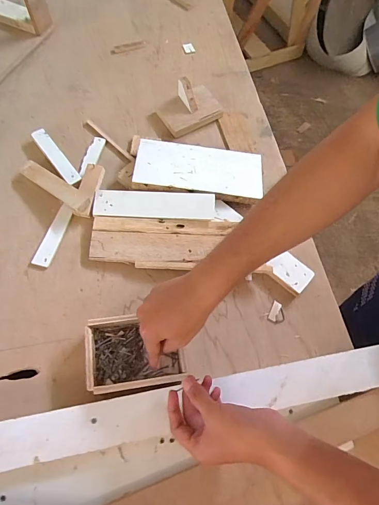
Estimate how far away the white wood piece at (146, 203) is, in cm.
54.5
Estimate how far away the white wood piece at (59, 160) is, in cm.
58.7
